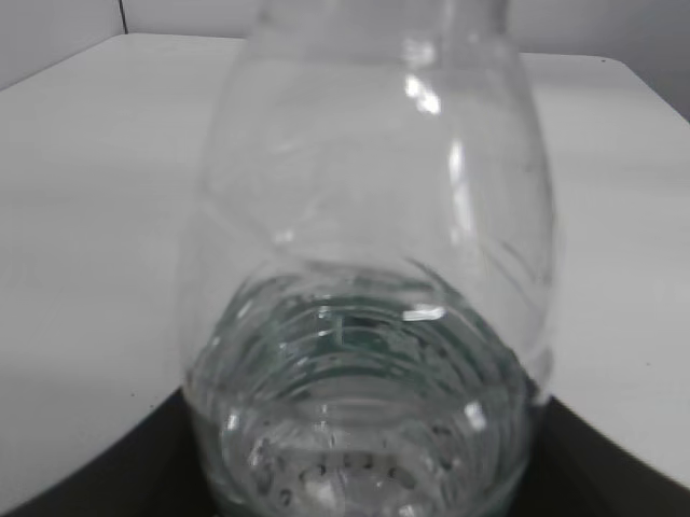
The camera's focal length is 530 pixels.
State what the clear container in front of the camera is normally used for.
It is normally used for holding liquids such as drinks.
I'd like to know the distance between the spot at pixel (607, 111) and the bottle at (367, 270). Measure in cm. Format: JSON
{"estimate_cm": 33.0}
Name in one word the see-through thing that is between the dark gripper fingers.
Bottle
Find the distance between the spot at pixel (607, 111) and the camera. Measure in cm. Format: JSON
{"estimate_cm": 48.1}
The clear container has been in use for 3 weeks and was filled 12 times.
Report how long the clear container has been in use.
3 weeks
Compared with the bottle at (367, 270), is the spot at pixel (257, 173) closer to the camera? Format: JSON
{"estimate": false}
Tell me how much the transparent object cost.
I can't tell its price from the photo.
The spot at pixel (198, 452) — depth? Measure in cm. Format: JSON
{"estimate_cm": 9.4}
